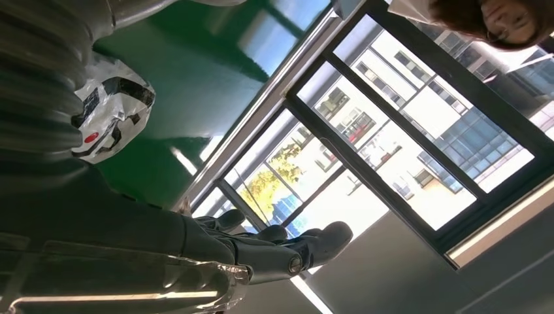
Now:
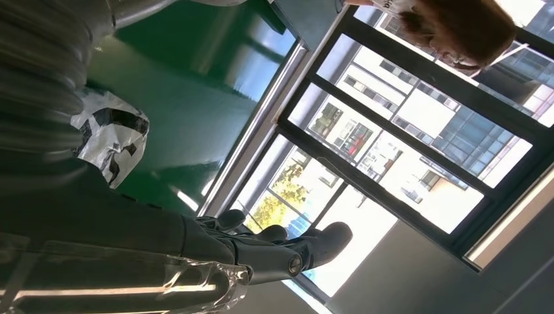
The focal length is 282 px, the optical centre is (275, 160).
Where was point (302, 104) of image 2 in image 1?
[312, 83]
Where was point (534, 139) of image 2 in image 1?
[537, 150]
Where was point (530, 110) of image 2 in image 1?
[538, 122]
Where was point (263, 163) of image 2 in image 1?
[265, 136]
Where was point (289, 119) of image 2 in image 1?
[298, 95]
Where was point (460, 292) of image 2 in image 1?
[436, 286]
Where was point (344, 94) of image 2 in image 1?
[357, 78]
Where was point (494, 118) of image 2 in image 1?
[502, 125]
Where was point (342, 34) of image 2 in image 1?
[366, 15]
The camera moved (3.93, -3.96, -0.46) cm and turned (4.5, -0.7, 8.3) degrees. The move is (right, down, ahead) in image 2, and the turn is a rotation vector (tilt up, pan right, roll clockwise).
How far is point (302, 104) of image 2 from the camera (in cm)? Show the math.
Match in image 1: (312, 83)
Lens distortion: small
With the camera's turn undone = (312, 83) rotated by (-4.5, 0.7, -8.3) degrees = (305, 102)
Disparity in x = 305 - 302 = 3 px, too small to triangulate
Depth by eye: about 340.2 cm
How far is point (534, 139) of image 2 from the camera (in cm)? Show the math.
Match in image 1: (537, 150)
Lens distortion: small
With the camera's turn undone = (537, 150) rotated by (-4.5, 0.7, -8.3) degrees = (540, 134)
Disparity in x = 540 - 534 = 6 px, too small to triangulate
Depth by eye: about 265.1 cm
